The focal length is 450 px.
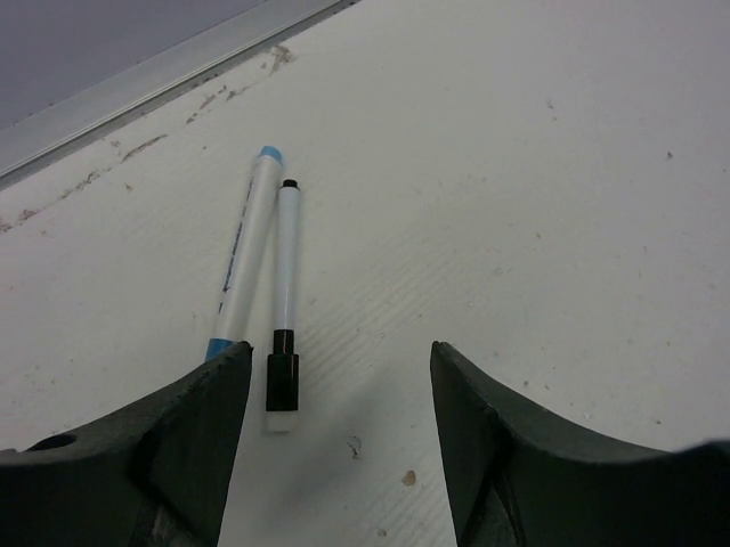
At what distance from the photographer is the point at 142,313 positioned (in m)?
0.18

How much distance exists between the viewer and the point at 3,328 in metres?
0.17

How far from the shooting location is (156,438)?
81 millimetres

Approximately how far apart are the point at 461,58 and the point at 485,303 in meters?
0.15

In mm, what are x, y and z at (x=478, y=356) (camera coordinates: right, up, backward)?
(51, -38, -211)

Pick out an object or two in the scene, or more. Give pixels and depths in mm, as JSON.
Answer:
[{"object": "black collar", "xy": [283, 342], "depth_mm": 188}]

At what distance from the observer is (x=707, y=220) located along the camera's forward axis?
10.39 inches

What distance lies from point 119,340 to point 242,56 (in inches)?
6.00

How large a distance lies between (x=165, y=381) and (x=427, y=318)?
0.12 metres

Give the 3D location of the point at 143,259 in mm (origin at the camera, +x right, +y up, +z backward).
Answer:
(-99, 8, -191)

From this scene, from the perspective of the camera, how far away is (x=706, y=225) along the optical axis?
26.3 centimetres

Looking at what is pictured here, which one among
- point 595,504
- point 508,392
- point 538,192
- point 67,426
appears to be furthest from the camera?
point 538,192

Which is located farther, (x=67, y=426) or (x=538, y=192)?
(x=538, y=192)

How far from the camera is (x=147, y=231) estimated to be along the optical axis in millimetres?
195

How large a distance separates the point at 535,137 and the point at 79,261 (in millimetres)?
239

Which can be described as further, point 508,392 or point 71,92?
point 71,92

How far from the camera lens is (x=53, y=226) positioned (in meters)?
0.19

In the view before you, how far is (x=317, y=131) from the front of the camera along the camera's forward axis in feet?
0.74
